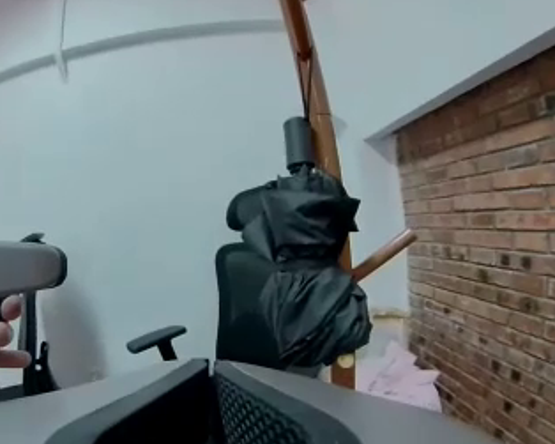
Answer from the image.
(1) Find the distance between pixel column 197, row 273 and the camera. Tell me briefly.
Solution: The depth of pixel column 197, row 273 is 44.3 inches.
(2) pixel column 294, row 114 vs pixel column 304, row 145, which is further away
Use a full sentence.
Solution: Of pixel column 294, row 114 and pixel column 304, row 145, the more remote from the camera is pixel column 294, row 114.
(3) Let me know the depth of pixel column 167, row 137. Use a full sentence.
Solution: From where the picture was taken, pixel column 167, row 137 is about 43.8 inches away.
